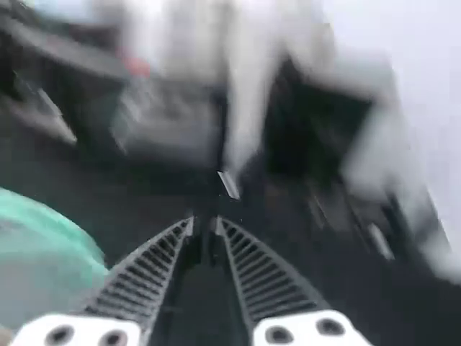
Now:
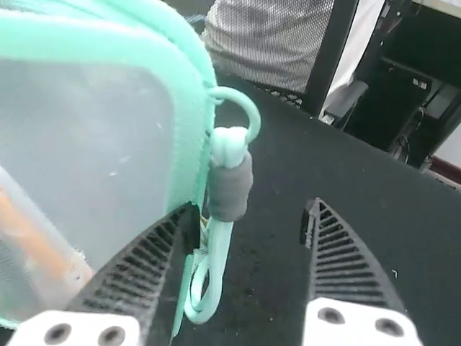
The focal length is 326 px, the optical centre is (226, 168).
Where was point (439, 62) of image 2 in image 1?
[330, 109]
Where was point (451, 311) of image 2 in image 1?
hidden
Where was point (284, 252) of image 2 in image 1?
[202, 302]
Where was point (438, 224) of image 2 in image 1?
[311, 256]
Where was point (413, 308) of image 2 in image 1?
hidden
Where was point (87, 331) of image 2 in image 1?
on the gripper
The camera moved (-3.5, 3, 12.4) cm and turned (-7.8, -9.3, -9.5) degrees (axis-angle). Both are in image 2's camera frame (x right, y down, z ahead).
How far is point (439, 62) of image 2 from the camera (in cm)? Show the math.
Same point in image 1: (330, 109)
Lens distortion: small
With the camera's turn undone = (330, 109) rotated by (7.8, 9.3, 9.5) degrees = (410, 81)
Disparity in x = 410 - 439 = -29 px
Pixels from centre = 410 - 226 = 184 px
Depth = (focal length · move right - pixels from centre · move ahead) / disparity = (326 · (-3.5) - 184 · 12.4) / (-29) = (-1141 - 2281.6) / (-29) = -3422.6 / (-29) = 118.0 cm
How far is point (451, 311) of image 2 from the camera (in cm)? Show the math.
Same point in image 1: hidden, so can't triangulate
Depth by eye ≈ 26.8 cm
